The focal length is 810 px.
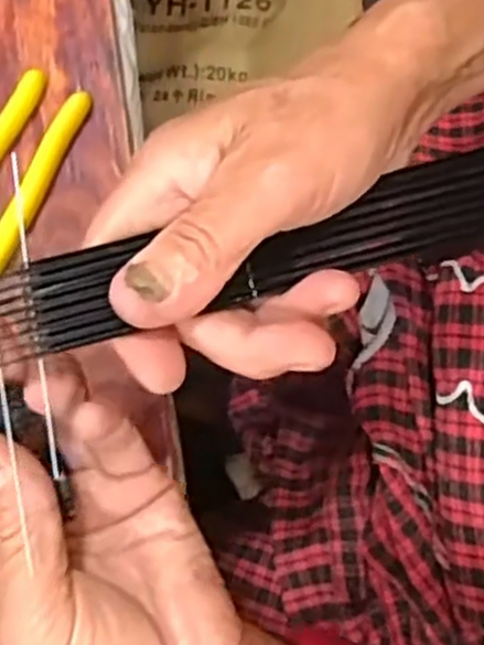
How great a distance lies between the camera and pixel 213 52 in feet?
3.67

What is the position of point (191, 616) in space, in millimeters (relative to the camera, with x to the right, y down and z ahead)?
(-16, 93, 277)

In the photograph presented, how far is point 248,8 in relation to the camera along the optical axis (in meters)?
1.14

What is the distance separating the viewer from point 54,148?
38.1cm

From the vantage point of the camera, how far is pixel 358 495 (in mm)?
564

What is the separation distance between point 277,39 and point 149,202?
3.175 feet

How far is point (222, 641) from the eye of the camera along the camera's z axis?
0.28 metres

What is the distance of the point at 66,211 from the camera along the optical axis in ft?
1.27

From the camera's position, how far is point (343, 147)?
0.768ft

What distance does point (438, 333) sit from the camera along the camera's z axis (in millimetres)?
451

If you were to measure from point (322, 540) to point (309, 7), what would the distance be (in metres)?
0.81

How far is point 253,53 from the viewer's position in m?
1.15

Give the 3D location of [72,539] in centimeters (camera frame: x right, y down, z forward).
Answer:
(-5.8, 7.3, 29.3)

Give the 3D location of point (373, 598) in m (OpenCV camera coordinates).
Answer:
(0.085, 0.174, 0.549)
